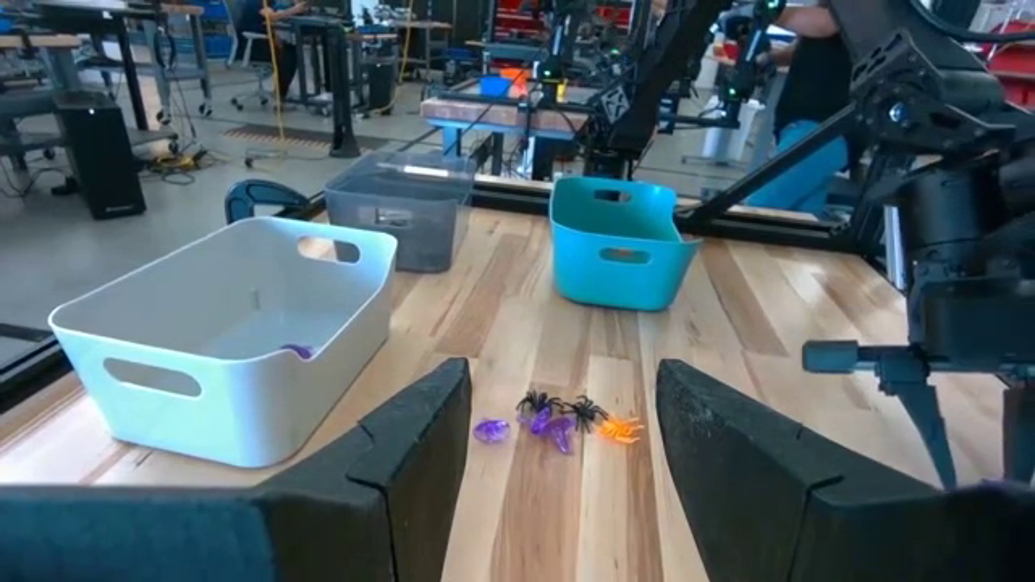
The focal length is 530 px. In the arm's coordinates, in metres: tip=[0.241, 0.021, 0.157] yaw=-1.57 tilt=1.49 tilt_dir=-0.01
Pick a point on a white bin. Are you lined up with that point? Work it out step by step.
White bin: at (152, 374)
Going straight down, the gripper lands: below the picture
Gap right in the picture: about -0.207 m
Gap up in the picture: about 0.150 m
Picture right, in the arm's axes = (cos(yaw), sin(yaw)) = (cos(-1.57), sin(-1.57)) = (0.001, -1.000)
Picture up, in the arm's axes = (-sin(yaw), cos(yaw)) = (1.000, 0.001)
Move = gap right * picture right + gap up * picture up = -0.207 * (0.001, -1.000) + 0.150 * (1.000, 0.001) = (0.150, 0.207) m
New position = tip + move = (0.241, 0.021) + (0.150, 0.207) = (0.391, 0.228) m
Length of the move = sqrt(0.150^2 + 0.207^2) = 0.256 m
Lined up (within 0.02 m)? 0.256 >= 0.02, so no
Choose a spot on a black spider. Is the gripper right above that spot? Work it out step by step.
Black spider: at (584, 409)
Going straight down, the gripper lands: below the picture
Gap right in the picture: about 0.045 m
Gap up in the picture: about 0.213 m
Picture right, in the arm's axes = (cos(yaw), sin(yaw)) = (cos(-1.57), sin(-1.57)) = (0.001, -1.000)
Picture up, in the arm's axes = (-sin(yaw), cos(yaw)) = (1.000, 0.001)
Move = gap right * picture right + gap up * picture up = 0.045 * (0.001, -1.000) + 0.213 * (1.000, 0.001) = (0.213, -0.045) m
New position = tip + move = (0.241, 0.021) + (0.213, -0.045) = (0.454, -0.024) m
Length of the move = sqrt(0.213^2 + (-0.045)^2) = 0.218 m
Lined up (within 0.02 m)? 0.218 >= 0.02, so no
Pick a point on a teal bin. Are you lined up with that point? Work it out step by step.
Teal bin: at (623, 256)
Going straight down, the gripper lands: below the picture
Gap right in the picture: about 0.094 m
Gap up in the picture: about 0.379 m
Picture right, in the arm's axes = (cos(yaw), sin(yaw)) = (cos(-1.57), sin(-1.57)) = (0.001, -1.000)
Picture up, in the arm's axes = (-sin(yaw), cos(yaw)) = (1.000, 0.001)
Move = gap right * picture right + gap up * picture up = 0.094 * (0.001, -1.000) + 0.379 * (1.000, 0.001) = (0.379, -0.094) m
New position = tip + move = (0.241, 0.021) + (0.379, -0.094) = (0.620, -0.073) m
Length of the move = sqrt(0.379^2 + (-0.094)^2) = 0.390 m
Lined up (within 0.02 m)? 0.390 >= 0.02, so no
